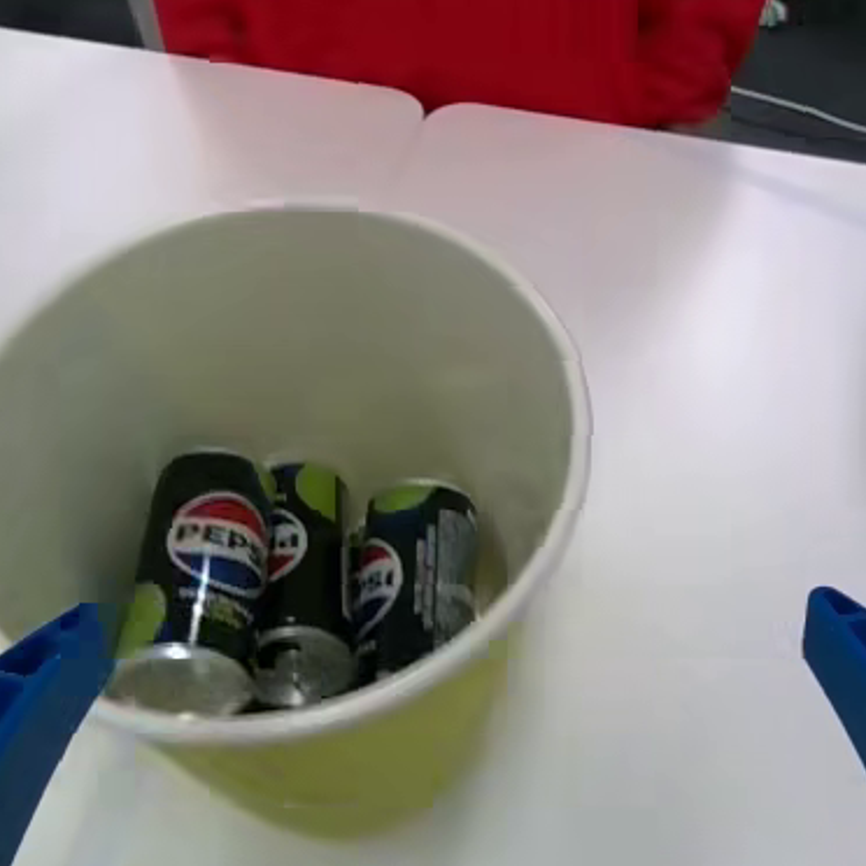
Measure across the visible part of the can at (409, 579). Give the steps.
Real size ≈ 4.9 cm
Endpoints: (355, 579), (473, 579)
Size in the image = 473 - 355 = 118 px
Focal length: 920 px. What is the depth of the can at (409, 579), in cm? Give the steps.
Depth = focal length * real size / size in the image = 920 * 4.9 / 118 = 38.2 cm
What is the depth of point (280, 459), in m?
0.453
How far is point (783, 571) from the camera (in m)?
0.503
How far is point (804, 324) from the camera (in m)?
0.616
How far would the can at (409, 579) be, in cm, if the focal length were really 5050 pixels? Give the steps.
Depth = focal length * real size / size in the image = 5050 * 4.9 / 118 = 209.7 cm
